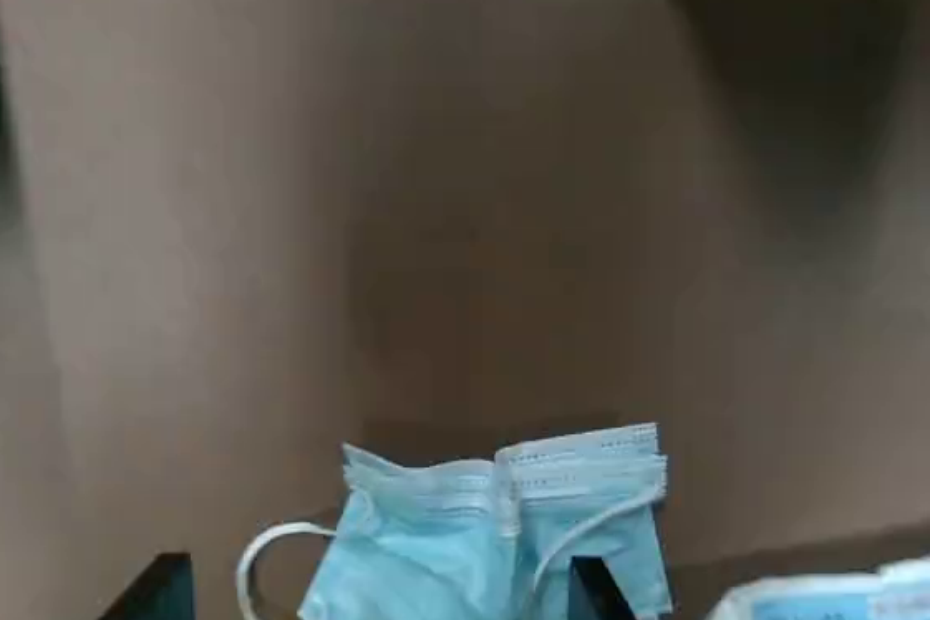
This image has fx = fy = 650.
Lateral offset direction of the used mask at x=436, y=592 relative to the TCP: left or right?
The answer is right.
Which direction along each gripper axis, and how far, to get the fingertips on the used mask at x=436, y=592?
The gripper should go 1.3 cm right, 4.4 cm down and 7.2 cm forward.
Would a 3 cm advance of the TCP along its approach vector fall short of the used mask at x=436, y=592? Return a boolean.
True
